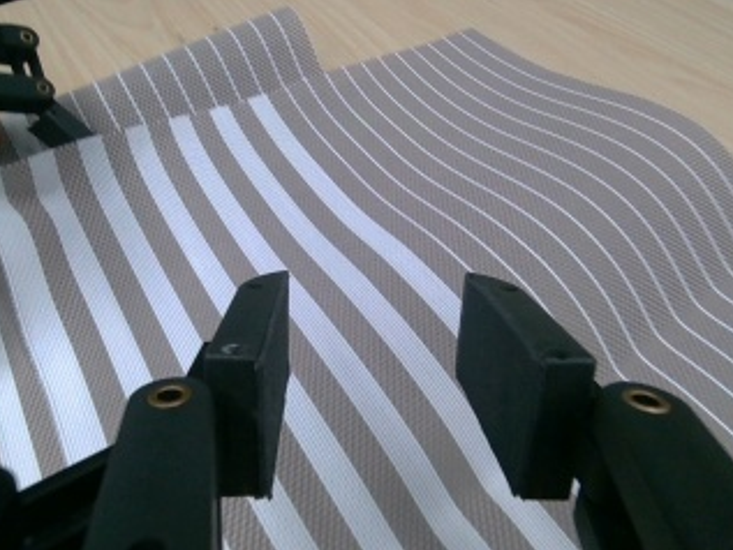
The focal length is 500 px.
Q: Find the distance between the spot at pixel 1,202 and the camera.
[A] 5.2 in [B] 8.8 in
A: B
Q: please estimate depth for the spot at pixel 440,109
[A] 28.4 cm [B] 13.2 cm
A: A
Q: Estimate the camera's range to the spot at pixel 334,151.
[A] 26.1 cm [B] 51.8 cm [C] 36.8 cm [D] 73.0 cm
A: A
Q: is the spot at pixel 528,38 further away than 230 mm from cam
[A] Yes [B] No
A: A
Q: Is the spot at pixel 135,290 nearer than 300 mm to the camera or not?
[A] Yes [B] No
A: A
